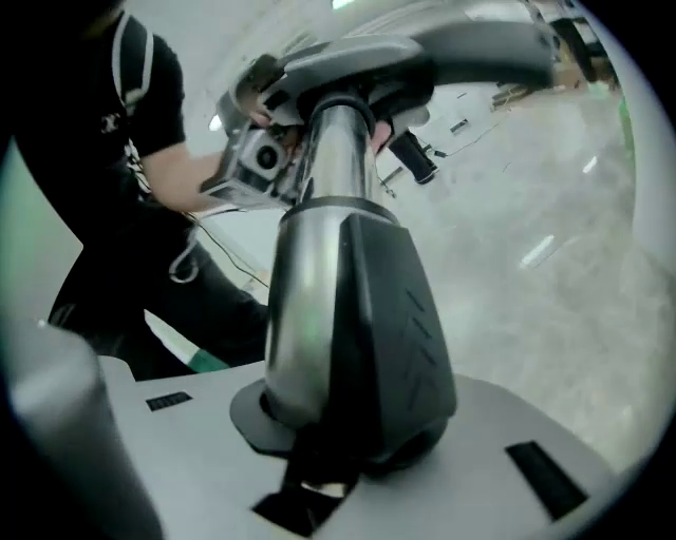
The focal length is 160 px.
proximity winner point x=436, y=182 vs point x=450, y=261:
point x=450, y=261
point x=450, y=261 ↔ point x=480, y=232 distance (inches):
7
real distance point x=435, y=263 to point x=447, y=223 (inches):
11
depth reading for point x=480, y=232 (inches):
20
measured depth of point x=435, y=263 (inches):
24
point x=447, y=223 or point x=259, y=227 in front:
point x=447, y=223
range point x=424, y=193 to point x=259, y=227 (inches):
121
